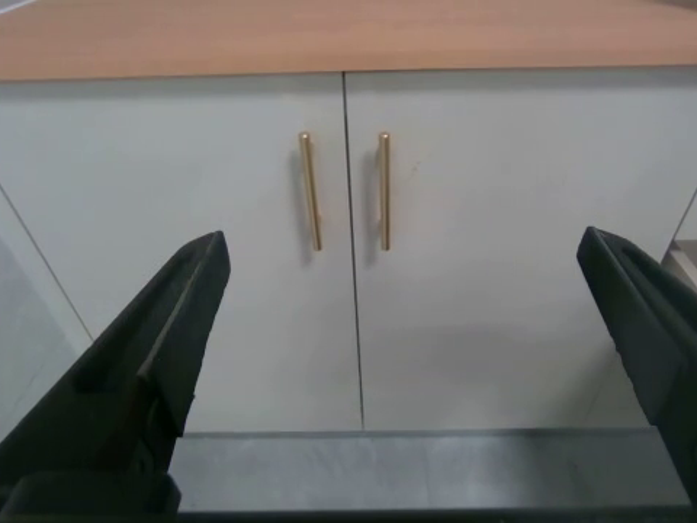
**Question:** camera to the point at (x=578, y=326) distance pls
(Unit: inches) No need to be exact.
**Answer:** 27 in.

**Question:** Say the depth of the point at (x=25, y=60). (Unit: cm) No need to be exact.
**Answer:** 45 cm.

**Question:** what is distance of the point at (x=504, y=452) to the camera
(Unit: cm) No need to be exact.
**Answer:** 94 cm.

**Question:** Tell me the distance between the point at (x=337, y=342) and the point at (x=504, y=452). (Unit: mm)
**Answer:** 484 mm.

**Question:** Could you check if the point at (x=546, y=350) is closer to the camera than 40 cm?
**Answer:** No.

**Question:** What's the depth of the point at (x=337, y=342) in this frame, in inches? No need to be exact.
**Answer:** 28 in.

